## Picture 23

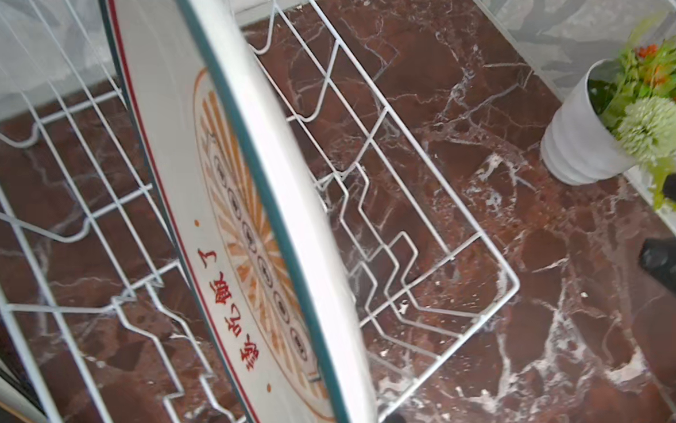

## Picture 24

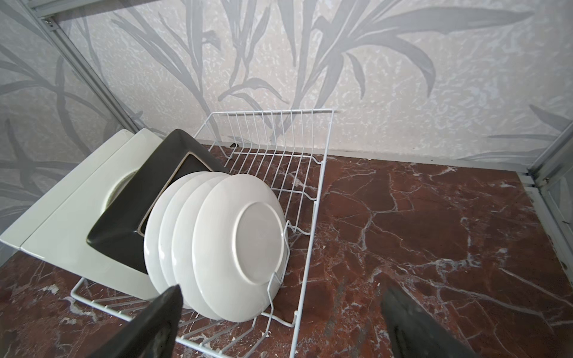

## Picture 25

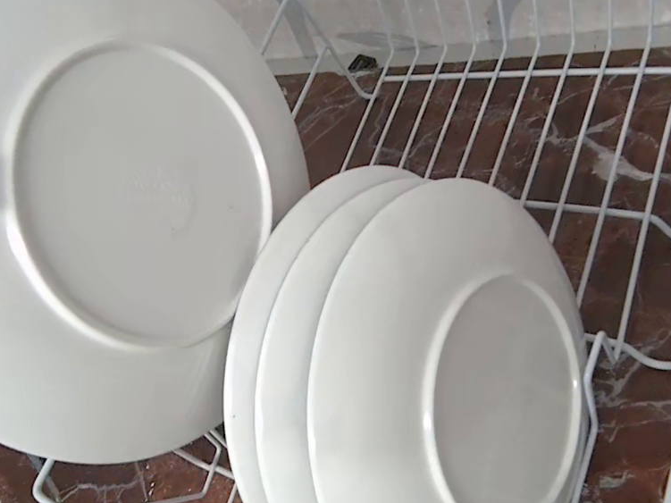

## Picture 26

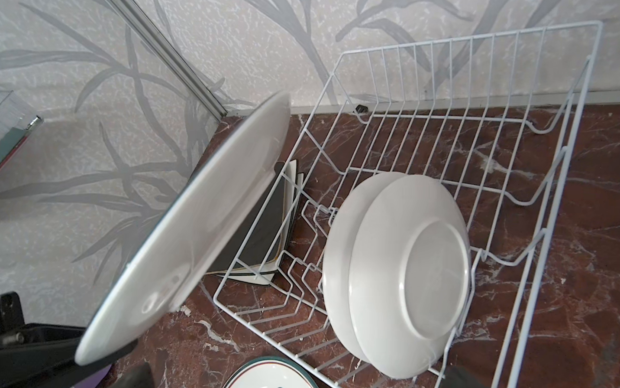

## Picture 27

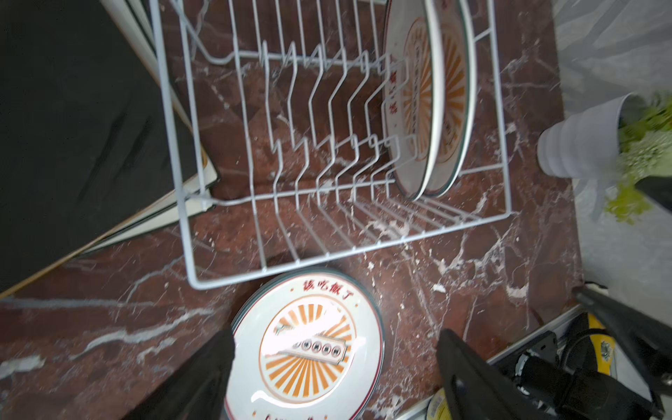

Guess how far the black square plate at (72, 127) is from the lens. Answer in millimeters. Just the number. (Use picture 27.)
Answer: 199
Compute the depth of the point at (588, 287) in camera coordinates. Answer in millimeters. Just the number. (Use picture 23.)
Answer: 469
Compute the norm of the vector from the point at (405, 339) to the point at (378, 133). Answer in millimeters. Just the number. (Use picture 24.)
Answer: 495
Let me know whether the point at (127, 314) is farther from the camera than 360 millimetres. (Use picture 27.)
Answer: No
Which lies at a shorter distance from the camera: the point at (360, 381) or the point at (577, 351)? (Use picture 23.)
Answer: point at (360, 381)
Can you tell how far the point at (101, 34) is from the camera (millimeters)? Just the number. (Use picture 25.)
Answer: 223
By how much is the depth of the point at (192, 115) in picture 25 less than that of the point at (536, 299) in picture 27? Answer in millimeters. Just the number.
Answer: 223
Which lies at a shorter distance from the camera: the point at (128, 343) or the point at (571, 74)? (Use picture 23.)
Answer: point at (128, 343)
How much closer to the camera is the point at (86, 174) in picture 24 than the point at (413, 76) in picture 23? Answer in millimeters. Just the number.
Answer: 256
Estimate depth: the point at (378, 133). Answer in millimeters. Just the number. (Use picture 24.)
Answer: 500
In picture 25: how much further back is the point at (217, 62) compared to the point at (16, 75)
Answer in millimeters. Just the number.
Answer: 51
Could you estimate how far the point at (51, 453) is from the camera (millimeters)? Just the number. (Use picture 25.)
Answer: 214
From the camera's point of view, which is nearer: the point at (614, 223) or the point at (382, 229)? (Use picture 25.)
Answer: point at (382, 229)
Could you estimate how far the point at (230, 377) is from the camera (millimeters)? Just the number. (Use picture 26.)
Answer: 450
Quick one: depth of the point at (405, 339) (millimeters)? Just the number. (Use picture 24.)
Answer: 78
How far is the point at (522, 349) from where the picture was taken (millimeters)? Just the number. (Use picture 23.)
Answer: 428
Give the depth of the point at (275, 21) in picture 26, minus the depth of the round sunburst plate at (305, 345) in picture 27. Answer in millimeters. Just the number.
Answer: 276
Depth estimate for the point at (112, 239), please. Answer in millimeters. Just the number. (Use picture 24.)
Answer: 241
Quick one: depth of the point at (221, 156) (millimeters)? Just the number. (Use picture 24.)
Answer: 622
